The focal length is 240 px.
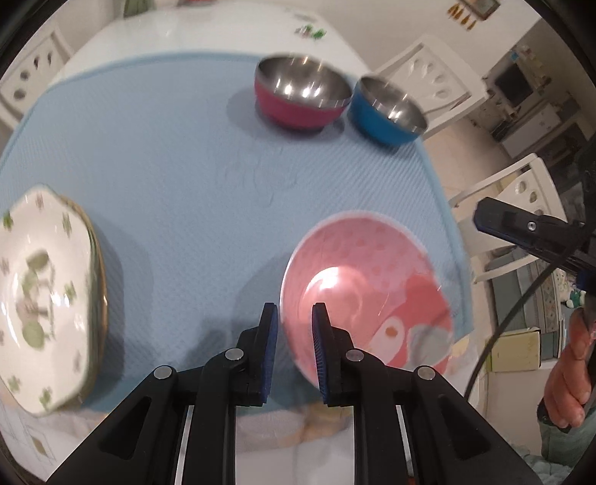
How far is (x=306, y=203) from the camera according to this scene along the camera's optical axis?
0.23 meters

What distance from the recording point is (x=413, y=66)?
0.57 m

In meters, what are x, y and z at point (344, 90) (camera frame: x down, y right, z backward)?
(-0.192, 0.060, -0.246)

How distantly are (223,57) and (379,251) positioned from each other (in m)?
0.38

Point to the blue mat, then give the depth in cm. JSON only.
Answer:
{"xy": [173, 155], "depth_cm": 20.7}

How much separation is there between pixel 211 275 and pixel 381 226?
137 mm

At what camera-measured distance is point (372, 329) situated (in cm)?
15.7

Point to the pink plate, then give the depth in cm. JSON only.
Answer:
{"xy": [366, 297], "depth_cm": 16.4}

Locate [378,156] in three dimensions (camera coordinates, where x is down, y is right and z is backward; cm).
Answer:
(-11.9, 11.1, -29.7)

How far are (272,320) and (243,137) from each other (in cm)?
21.4

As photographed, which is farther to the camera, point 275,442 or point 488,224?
point 275,442

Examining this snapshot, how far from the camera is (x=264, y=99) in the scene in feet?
0.74

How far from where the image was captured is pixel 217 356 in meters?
0.07

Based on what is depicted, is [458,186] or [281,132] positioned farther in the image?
[458,186]

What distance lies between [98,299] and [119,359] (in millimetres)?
57

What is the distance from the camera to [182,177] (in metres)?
0.20

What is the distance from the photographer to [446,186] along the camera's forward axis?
1693 mm

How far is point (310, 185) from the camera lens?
244 mm
